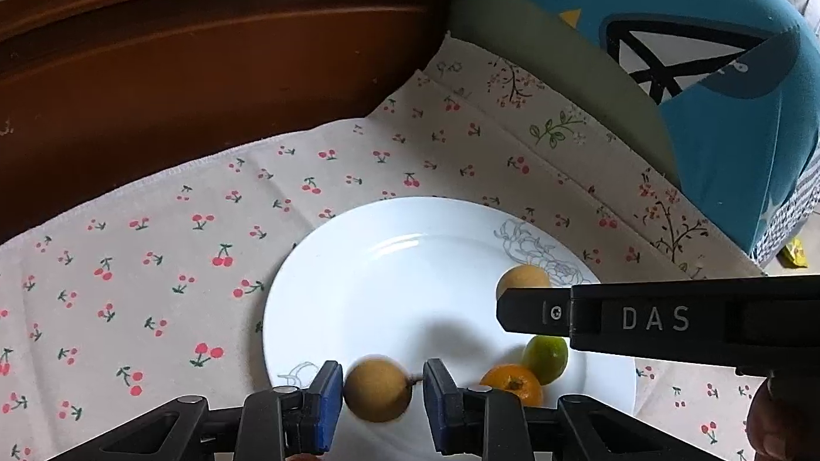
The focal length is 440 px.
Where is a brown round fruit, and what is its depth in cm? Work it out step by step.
Position in the image: (376, 393)
Opposite edges: (356, 364), (398, 417)
Size in pixels = sqrt((398 - 356)^2 + (417 - 364)^2) = 68 px
Physical size: about 2.3 cm
Distance = focal length * physical size / size in pixels = 440 * 2.3 / 68 = 14.9 cm
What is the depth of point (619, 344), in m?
0.099
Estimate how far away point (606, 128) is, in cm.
26.2
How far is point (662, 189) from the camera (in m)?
0.240
